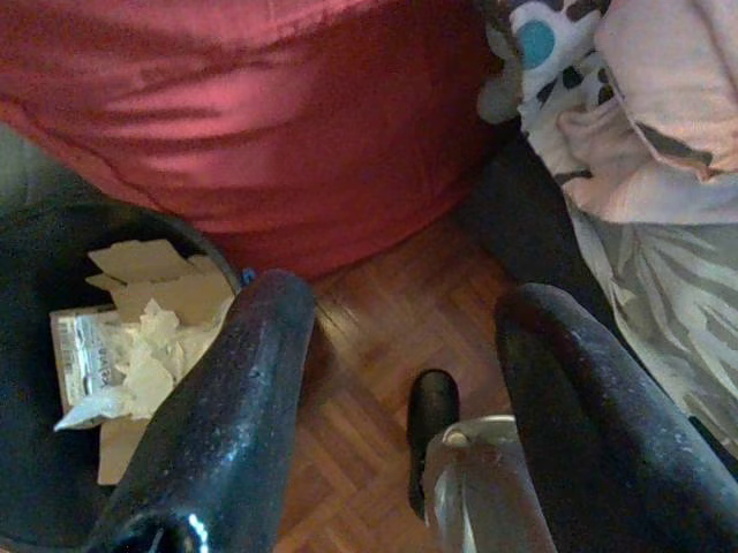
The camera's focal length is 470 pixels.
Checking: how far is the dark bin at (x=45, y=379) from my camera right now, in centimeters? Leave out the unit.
46.9

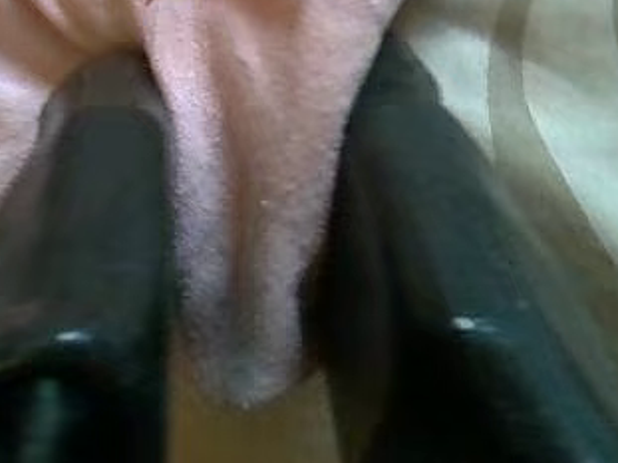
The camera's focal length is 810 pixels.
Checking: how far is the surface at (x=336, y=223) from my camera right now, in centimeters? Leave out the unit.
7.4

